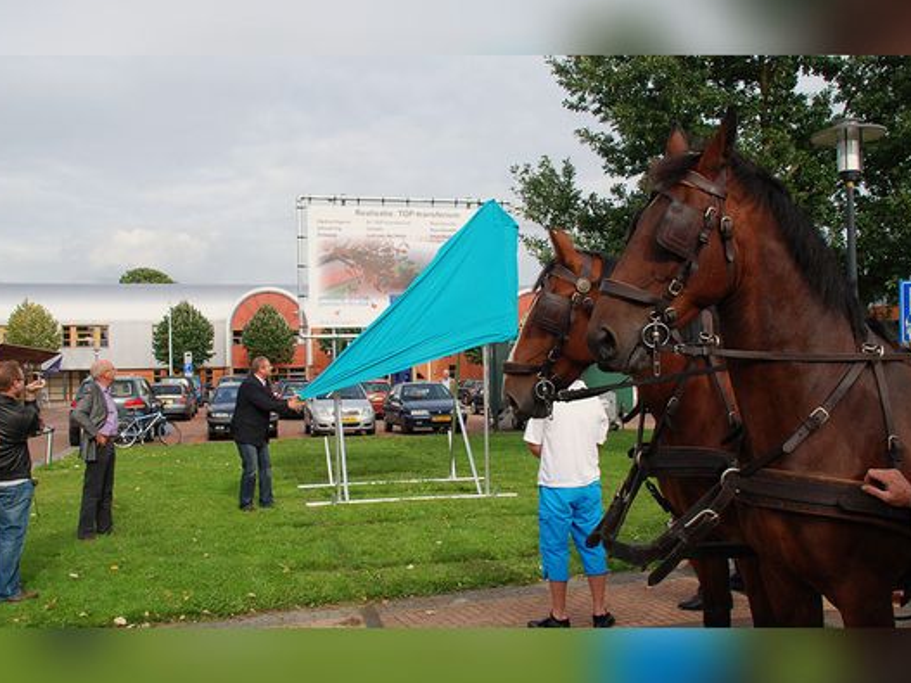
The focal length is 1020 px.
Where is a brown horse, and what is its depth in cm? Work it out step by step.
Position in the image: (785, 312)
Endpoints: (662, 159), (891, 625)
Span in pixels = √((891 − 662)² + (625 − 159)²) = 519 px
True span ≈ 146.8 cm
Depth = focal length × true span / span in pixels = 1020 × 146.8 / 519 = 288.5 cm
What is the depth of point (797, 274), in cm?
294.8
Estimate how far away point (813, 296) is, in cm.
294.8
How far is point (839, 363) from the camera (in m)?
2.915
